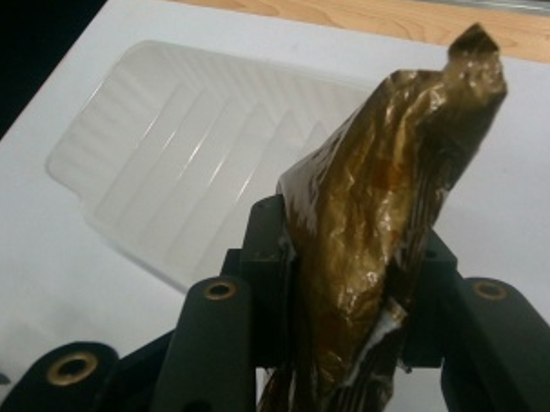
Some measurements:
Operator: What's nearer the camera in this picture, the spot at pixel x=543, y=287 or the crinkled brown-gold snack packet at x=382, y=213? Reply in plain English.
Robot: The crinkled brown-gold snack packet at x=382, y=213, by the look of it.
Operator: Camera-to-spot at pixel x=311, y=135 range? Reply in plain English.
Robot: It's roughly 26.8 centimeters from the lens.
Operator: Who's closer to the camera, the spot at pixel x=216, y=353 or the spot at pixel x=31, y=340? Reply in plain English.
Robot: That's the spot at pixel x=216, y=353.
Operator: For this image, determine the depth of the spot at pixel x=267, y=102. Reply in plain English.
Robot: Depth: 28.4 centimeters.
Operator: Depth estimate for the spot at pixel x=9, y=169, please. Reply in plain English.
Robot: Roughly 45.7 centimeters from the viewpoint.
